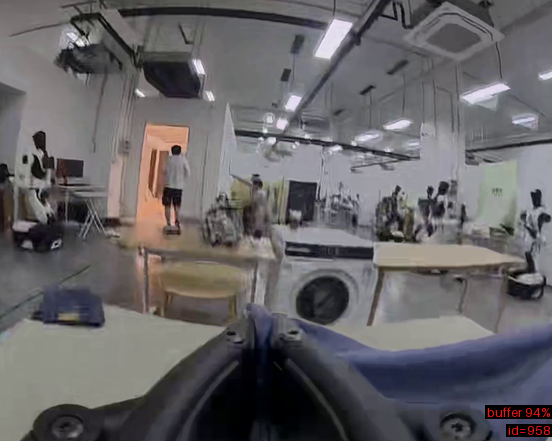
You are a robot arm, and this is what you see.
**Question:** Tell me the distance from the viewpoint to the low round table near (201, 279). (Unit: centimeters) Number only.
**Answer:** 186

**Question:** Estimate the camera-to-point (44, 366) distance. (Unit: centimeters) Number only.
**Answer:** 50

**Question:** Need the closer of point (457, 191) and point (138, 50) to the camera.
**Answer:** point (138, 50)

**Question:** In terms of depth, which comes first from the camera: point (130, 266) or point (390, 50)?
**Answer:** point (130, 266)

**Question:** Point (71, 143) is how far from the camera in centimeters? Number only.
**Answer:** 445

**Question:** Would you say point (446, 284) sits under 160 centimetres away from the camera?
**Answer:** no

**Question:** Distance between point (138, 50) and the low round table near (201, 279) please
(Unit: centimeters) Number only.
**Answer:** 571

